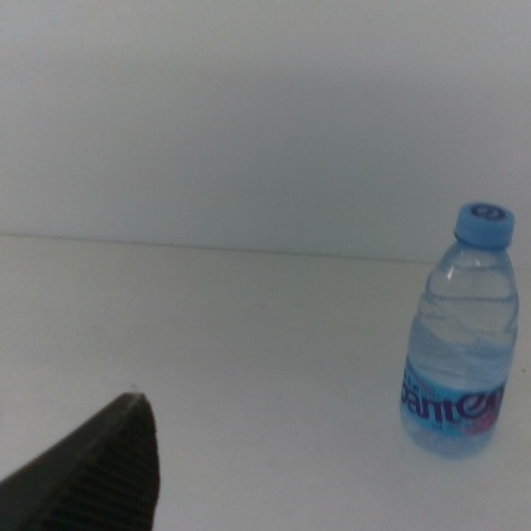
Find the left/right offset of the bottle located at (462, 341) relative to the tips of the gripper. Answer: 70 mm to the right
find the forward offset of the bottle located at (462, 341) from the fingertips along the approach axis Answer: 240 mm
